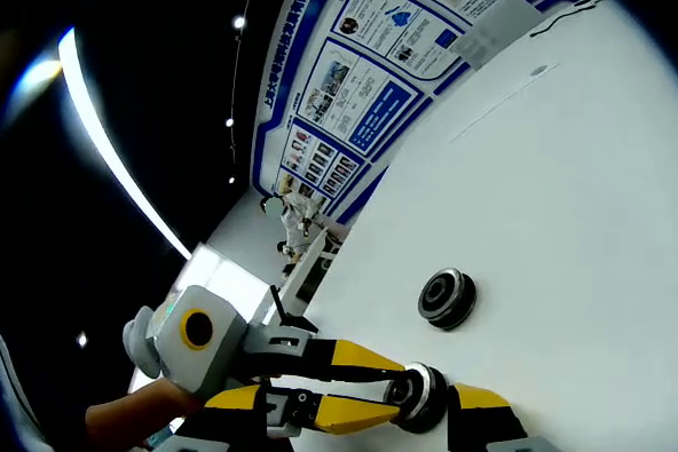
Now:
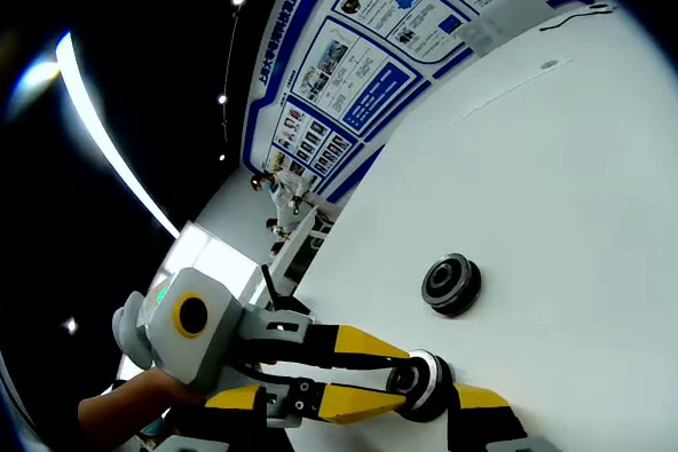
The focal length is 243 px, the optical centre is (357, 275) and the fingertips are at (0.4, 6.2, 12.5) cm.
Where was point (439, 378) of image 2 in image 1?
[432, 388]
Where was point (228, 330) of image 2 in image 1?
[233, 344]
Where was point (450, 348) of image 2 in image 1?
[445, 359]
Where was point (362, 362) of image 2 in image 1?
[359, 374]
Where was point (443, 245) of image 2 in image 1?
[439, 260]
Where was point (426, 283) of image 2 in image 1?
[422, 298]
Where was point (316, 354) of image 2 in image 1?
[315, 367]
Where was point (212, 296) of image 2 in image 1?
[217, 312]
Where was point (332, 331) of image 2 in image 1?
[330, 345]
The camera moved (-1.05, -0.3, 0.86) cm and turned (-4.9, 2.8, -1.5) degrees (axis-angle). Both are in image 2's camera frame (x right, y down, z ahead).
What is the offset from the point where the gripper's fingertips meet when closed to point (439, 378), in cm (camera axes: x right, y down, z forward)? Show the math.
Same point in image 1: (432, 388)
Lens distortion: large, but it mostly cancels out here
With the camera's turn undone = (432, 388) rotated by (4.9, -2.8, 1.5) degrees = (414, 364)
Parallax in x = 414 - 439 = -25 px
Pixels from centre = 414 - 357 = 57 px
Depth = (focal length · move right - pixels from centre · move ahead) / parallax = (243 · (-1.05) - 57 · 0.86) / (-25) = (-255.15 - 49.02) / (-25) = -304.17 / (-25) = 12.2 cm
Right of the camera ≈ 4.6 cm
Down from the camera ≈ 5.8 cm
Offset = (right, down, depth) - fingertips = (4.6, 5.8, 12.2) - (0.4, 6.2, 12.5) = (4.2, -0.4, -0.3) cm
Between the fingers? maybe
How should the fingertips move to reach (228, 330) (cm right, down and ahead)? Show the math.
Same point in image 1: (233, 344)
Lens distortion: too large to triangulate
Depth ≈ 14.7 cm
Right of the camera ≈ -8.9 cm
Down from the camera ≈ 3.8 cm
Offset = (right, down, depth) - fingertips = (-8.9, 3.8, 14.7) - (0.4, 6.2, 12.5) = (-9.3, -2.4, 2.2) cm
Between the fingers? no
